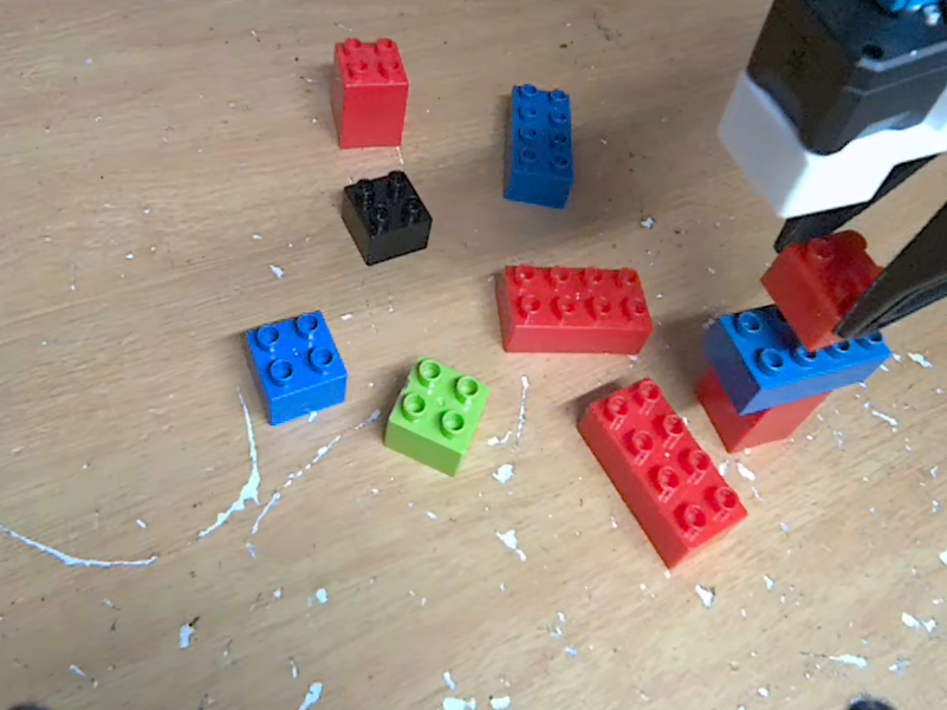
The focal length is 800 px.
- Say which is more distant from the camera: the black square at (x=387, y=214) or the lime green square at (x=436, y=415).
a. the lime green square b. the black square
- b.
- Say which is more distant from the camera: the blue square at (x=294, y=365) or the tall red square at (x=369, y=90).
a. the blue square b. the tall red square
- b.
- Distance of the red brick from the lens?
a. 12.6 inches b. 8.4 inches
- a.
- I'd like to know the width of the blue square at (x=294, y=365).
- 1.3 inches
